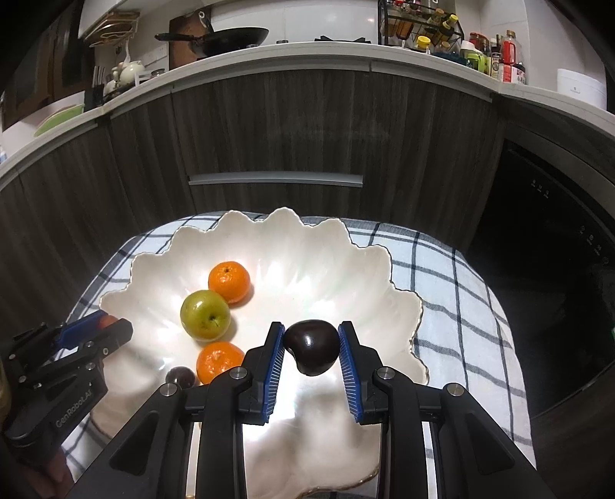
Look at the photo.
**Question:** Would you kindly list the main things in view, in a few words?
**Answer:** Gripper, fruit, scalloped dish, checked cloth, cabinets, pan, bottles.

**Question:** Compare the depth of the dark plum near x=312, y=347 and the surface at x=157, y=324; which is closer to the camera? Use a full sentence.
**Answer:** Measured from the camera, the closer of the dark plum near x=312, y=347 and the surface at x=157, y=324 is the dark plum near x=312, y=347.

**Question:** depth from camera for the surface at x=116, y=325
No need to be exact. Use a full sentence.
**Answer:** The camera is separated from the surface at x=116, y=325 by 5 inches.

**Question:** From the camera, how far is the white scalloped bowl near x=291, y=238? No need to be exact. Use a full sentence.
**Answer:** The camera depth at the white scalloped bowl near x=291, y=238 is 10 inches.

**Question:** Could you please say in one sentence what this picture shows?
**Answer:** A black gripper with blue-lined jaws holds a dark, shiny round object over a white scalloped dish of fruit in a kitchen.

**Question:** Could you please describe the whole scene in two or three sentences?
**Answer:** In a kitchen with dark wood-grain cabinets, a large white dish with a wavy rim sits on a white and dark checked cloth. Orange and green fruit rest in the dish, while a gripper holds a dark, glossy item above it. A pan, bottles and jars stand on the pale counter behind.

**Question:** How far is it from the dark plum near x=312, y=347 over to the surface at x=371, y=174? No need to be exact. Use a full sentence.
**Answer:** The Euclidean distance from the dark plum near x=312, y=347 to the surface at x=371, y=174 measures 25 inches.

